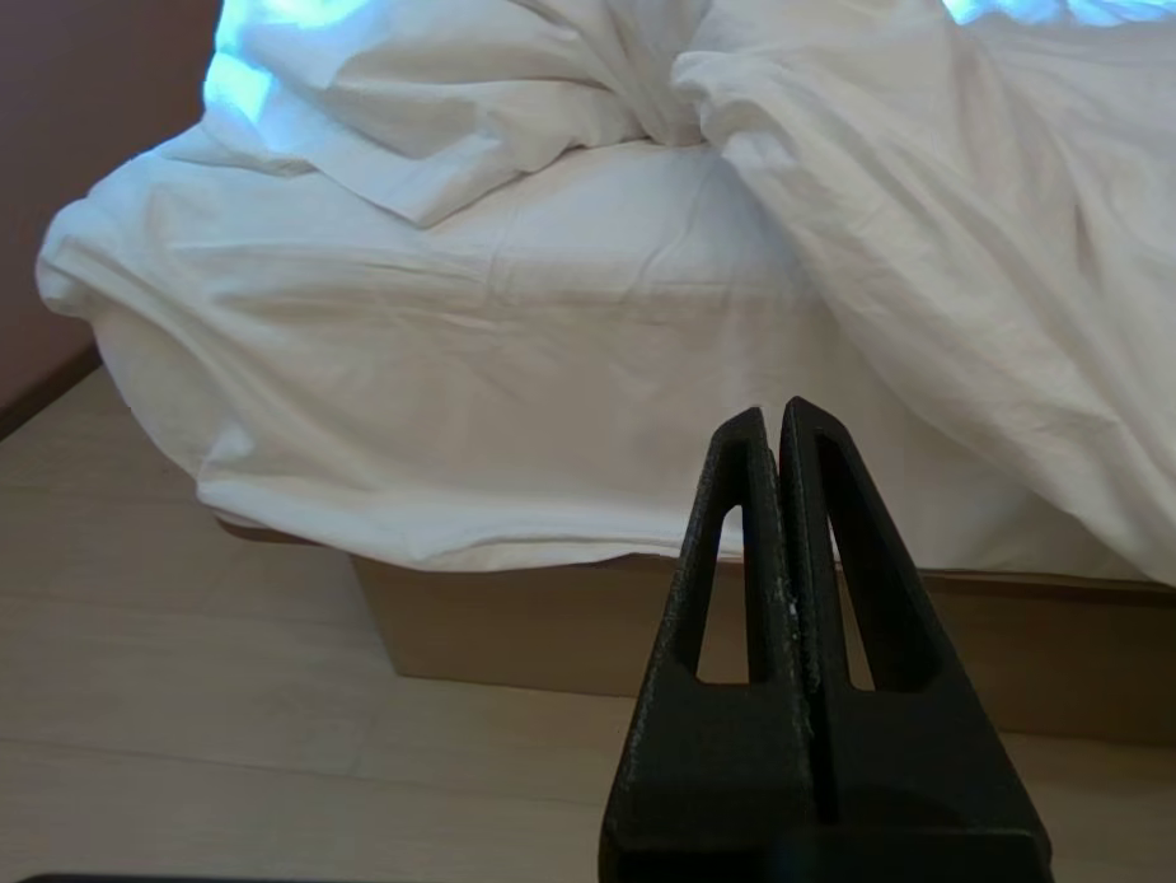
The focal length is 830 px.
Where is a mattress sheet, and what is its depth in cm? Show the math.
Location: (437, 396)
Endpoints: (585, 559), (596, 149)
Span in pixels = √((596 − 585)² + (559 − 149)²) = 410 px
True span ≈ 31.4 cm
Depth = focal length × true span ÷ span in pixels = 830 × 31.4 ÷ 410 = 63.6 cm
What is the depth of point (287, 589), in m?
1.04
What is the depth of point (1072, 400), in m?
0.42
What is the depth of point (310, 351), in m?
0.63
